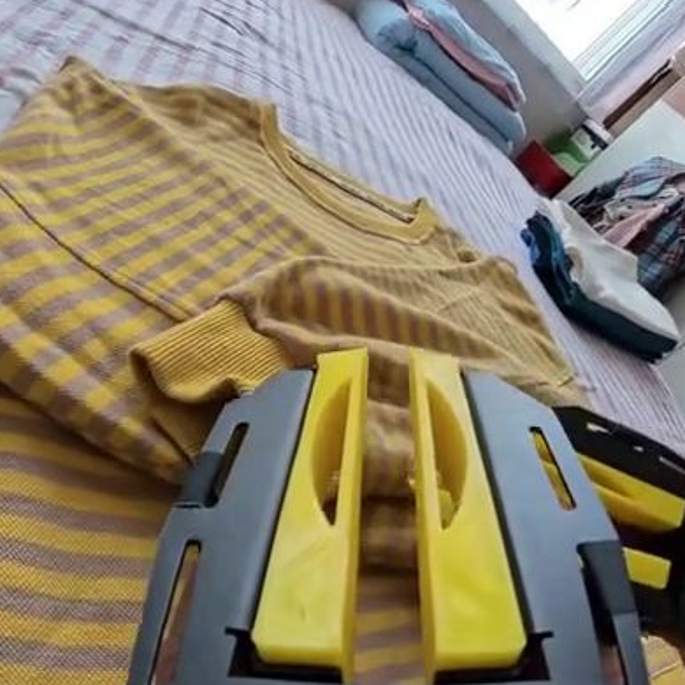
I need to know which is nearer the camera, the spot at pixel x=141, y=234 or the spot at pixel x=668, y=43.
(A) the spot at pixel x=141, y=234
(B) the spot at pixel x=668, y=43
A
I need to know which is nearer the camera, the spot at pixel x=318, y=534 or the spot at pixel x=601, y=360.
(A) the spot at pixel x=318, y=534
(B) the spot at pixel x=601, y=360
A
I need to know which is nearer the camera, the spot at pixel x=629, y=187 or the spot at pixel x=220, y=248.
(A) the spot at pixel x=220, y=248
(B) the spot at pixel x=629, y=187
A
What's the distance from my viewpoint to the spot at pixel x=566, y=273?
(A) 1555 millimeters
(B) 2878 millimeters
(C) 840 millimeters
C
The spot at pixel x=220, y=248 from the spot at pixel x=601, y=360, distance?
(A) 703 millimeters
(B) 180 millimeters
(C) 355 millimeters
(D) 91 millimeters
A
The spot at pixel x=629, y=187 is how far from the spot at pixel x=141, y=234?
(A) 13180 millimeters
(B) 1982 millimeters
(C) 3727 millimeters
(D) 7009 millimeters
B
